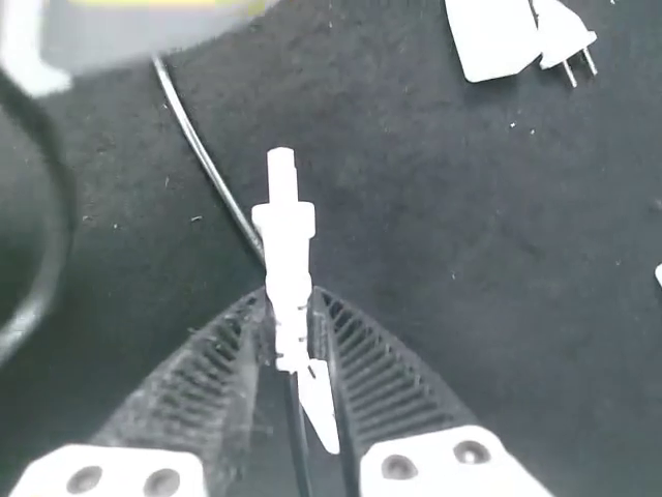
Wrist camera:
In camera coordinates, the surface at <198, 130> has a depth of 7.8 inches.
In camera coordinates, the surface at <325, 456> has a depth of 7.5 inches.
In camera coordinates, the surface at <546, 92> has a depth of 8.6 inches.
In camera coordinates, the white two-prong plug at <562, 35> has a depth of 7.8 inches.
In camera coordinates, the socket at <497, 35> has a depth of 7.8 inches.
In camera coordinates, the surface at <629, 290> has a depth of 8.4 inches.
